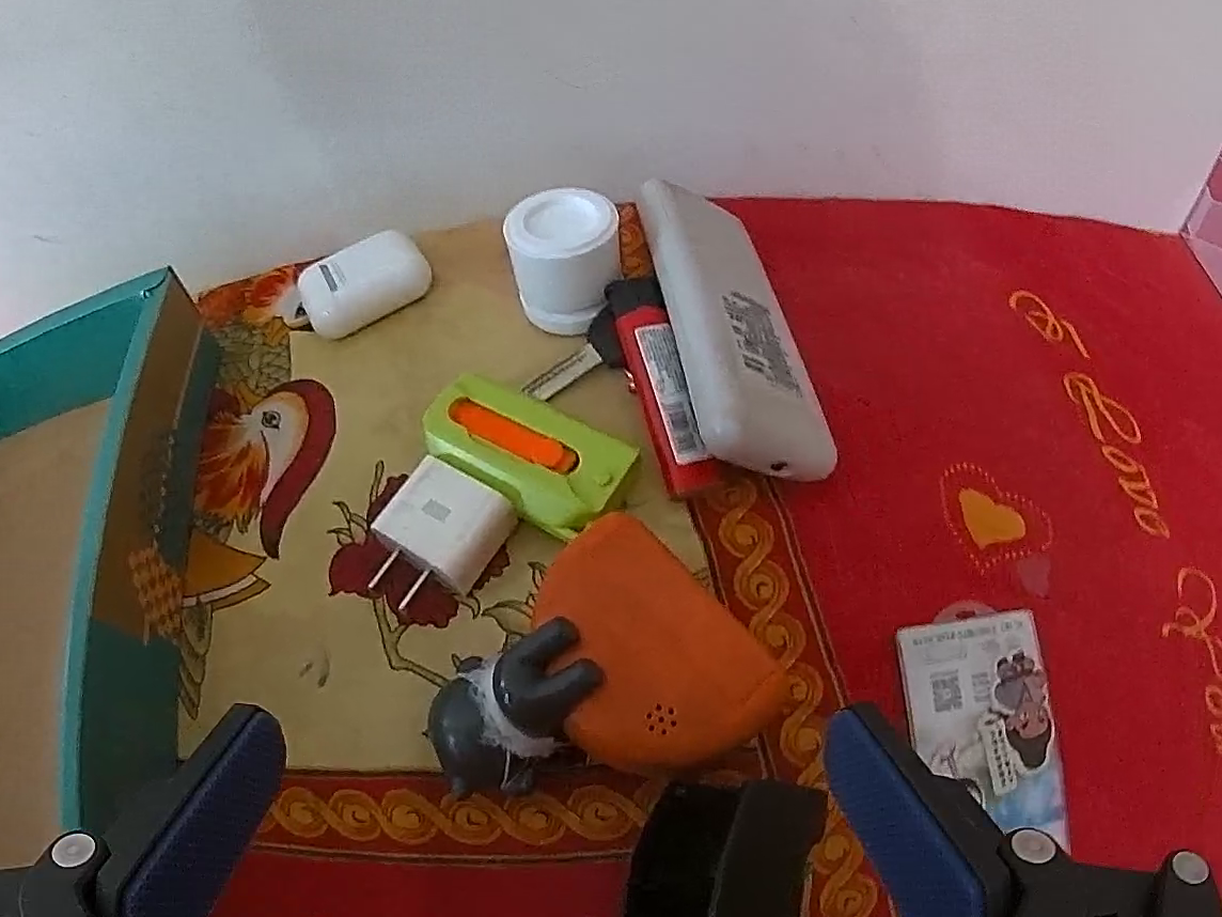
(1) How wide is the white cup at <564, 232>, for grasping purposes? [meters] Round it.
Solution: About 0.04 m.
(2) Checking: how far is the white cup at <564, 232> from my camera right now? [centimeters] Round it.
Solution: About 22 cm.
